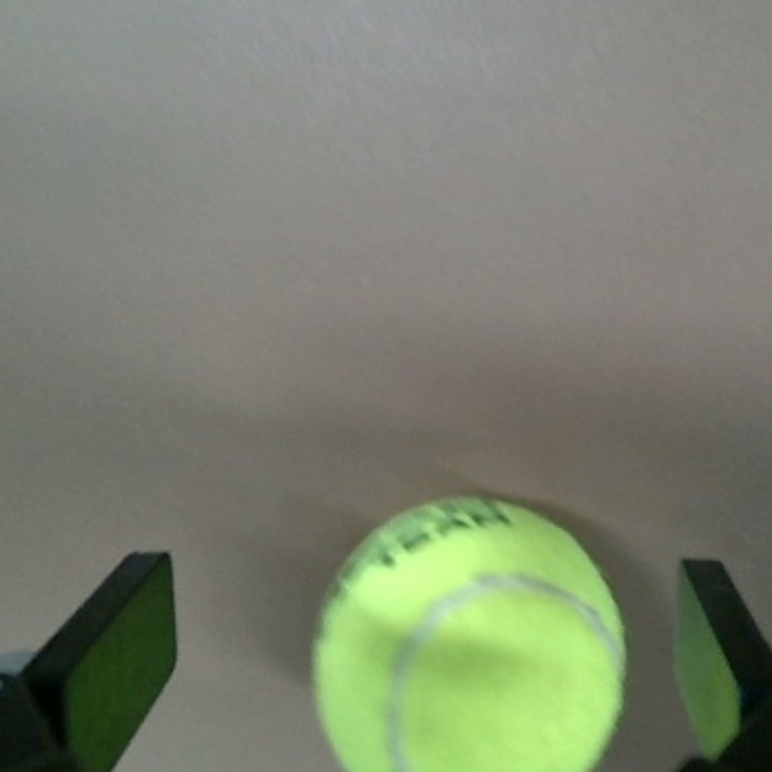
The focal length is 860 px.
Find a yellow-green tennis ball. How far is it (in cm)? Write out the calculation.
Pixel: (471, 640)
Edge pixels: (313, 645), (624, 645)
Size in the image = 624 − 313 = 311 px
True size ≈ 6.8 cm
Depth = focal length × true size / size in the image = 860 × 6.8 / 311 = 18.8 cm
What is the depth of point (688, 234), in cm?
21.3
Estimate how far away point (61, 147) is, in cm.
22.4
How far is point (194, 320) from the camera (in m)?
0.224
